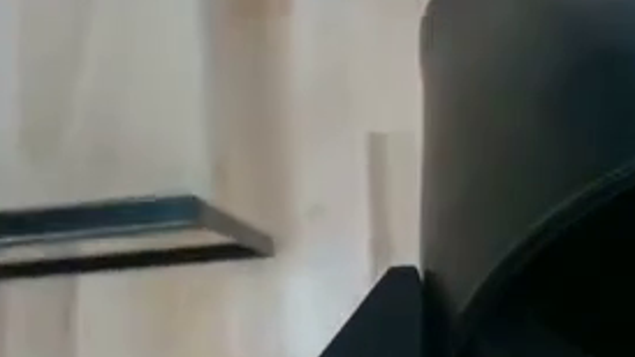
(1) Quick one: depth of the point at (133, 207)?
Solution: 28.5cm
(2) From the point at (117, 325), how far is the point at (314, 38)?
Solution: 21.3cm
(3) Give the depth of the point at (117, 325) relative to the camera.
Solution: 46.1cm
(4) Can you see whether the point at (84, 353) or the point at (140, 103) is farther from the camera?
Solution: The point at (84, 353)
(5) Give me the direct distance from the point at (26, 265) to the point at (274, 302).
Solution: 15.4cm
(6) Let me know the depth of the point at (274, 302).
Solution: 45.3cm
